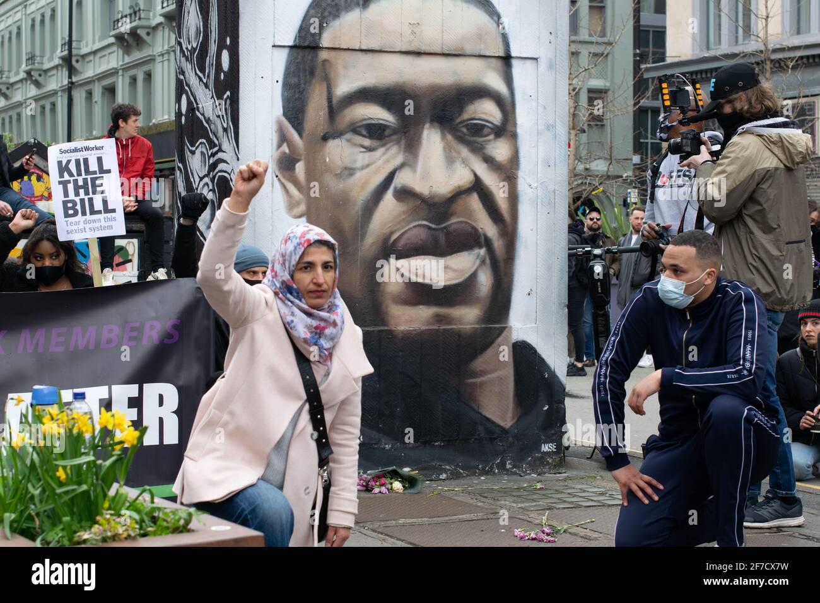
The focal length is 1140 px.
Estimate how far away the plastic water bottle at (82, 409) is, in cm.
393.9
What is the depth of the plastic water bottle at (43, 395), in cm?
365.0
